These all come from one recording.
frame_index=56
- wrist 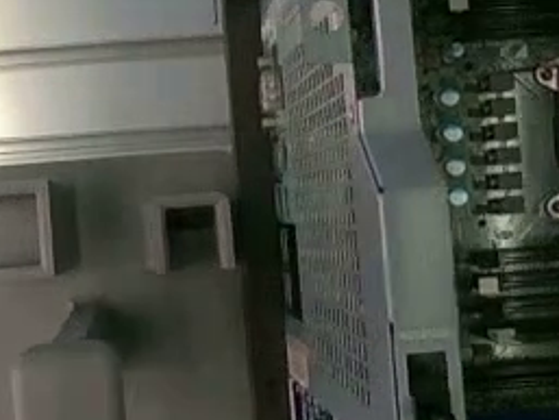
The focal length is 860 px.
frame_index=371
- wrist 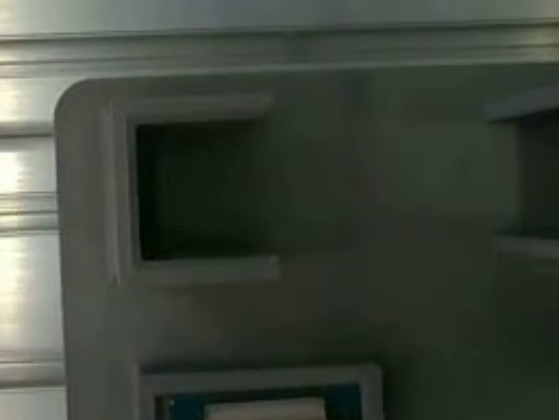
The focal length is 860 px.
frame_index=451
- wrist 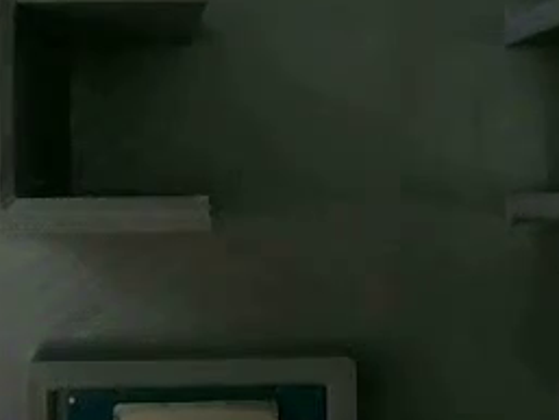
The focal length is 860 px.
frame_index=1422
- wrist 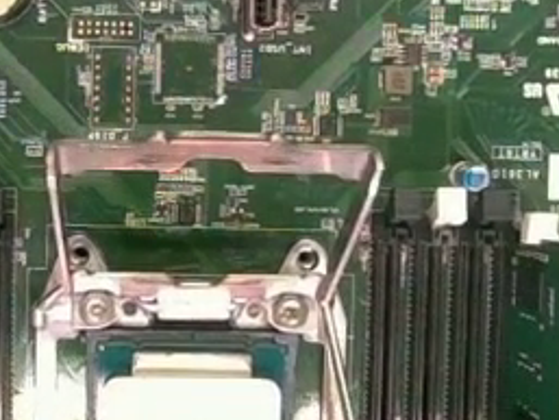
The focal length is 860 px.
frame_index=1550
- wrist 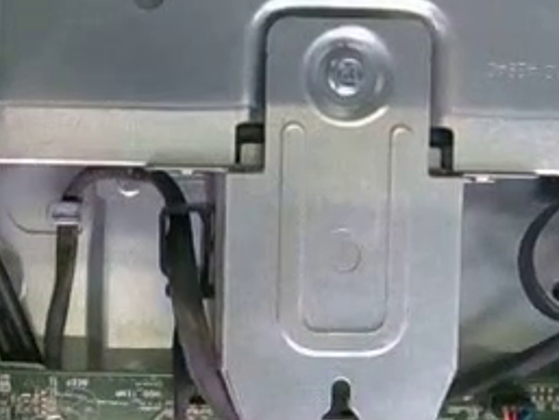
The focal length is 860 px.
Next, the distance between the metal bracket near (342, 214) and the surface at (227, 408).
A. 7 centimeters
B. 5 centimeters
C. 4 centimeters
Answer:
B
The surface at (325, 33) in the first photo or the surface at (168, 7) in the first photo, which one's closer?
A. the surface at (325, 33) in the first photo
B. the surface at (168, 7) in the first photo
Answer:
A
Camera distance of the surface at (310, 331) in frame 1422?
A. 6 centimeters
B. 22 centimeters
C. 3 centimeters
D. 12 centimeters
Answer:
B
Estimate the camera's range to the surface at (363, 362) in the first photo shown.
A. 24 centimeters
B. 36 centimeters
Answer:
A
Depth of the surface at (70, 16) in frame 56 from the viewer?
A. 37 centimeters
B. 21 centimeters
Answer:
A
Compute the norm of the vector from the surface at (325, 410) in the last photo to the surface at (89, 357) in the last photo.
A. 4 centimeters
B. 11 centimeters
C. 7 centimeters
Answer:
B
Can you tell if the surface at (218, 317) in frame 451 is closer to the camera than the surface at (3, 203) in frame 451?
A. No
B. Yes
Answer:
A
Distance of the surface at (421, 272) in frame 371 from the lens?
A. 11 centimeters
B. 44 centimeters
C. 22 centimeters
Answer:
C
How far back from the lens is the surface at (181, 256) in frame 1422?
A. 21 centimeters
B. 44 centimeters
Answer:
A
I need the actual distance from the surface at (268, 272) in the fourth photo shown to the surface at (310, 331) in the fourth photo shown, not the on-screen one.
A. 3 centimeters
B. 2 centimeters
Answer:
B
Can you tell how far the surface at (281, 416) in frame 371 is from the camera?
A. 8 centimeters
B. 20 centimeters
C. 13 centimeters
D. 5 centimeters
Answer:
B
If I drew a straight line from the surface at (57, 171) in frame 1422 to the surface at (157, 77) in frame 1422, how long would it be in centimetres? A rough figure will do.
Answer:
3 centimeters
